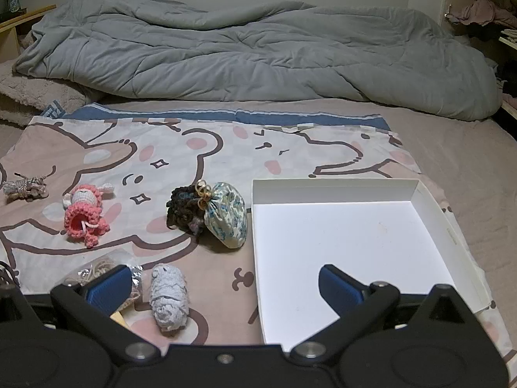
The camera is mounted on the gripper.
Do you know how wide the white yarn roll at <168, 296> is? ~4.5cm
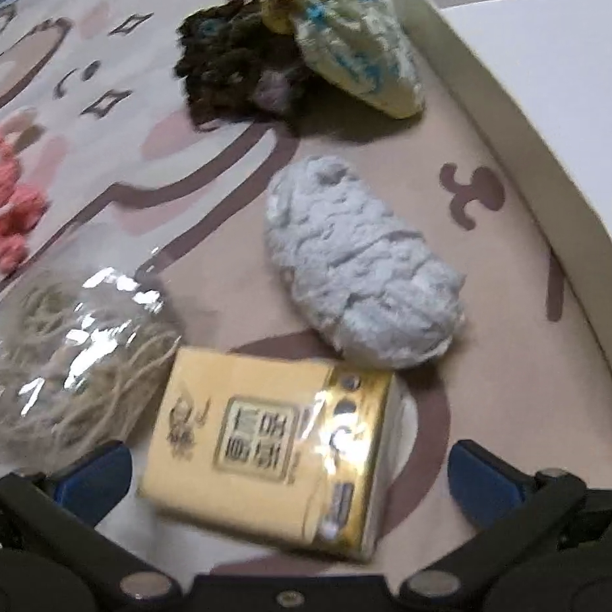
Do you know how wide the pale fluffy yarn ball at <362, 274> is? ~4.4cm
